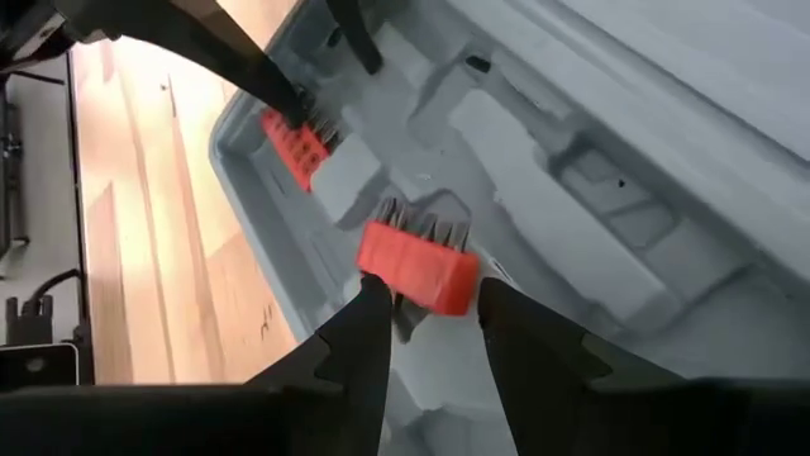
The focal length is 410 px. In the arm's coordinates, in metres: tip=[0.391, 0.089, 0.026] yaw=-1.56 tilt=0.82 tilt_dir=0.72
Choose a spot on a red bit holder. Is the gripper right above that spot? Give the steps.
Red bit holder: at (418, 265)
Where the gripper would land: (466, 302)
Gap right in the picture ≈ -0.014 m
Gap up in the picture ≈ 0.011 m
Picture right, in the arm's axes = (cos(yaw), sin(yaw)) = (cos(-1.56), sin(-1.56)) = (0.011, -1.000)
Picture up, in the arm's axes = (-sin(yaw), cos(yaw)) = (1.000, 0.011)
Move = gap right × picture right + gap up × picture up = -0.014 × (0.011, -1.000) + 0.011 × (1.000, 0.011) = (0.011, 0.014) m
New position = tip + move = (0.391, 0.089) + (0.011, 0.014) = (0.402, 0.103) m
Distance to move = √(0.011² + 0.014²) = 0.018 m
Lined up (within 0.02 m)? 0.018 < 0.02, so yes
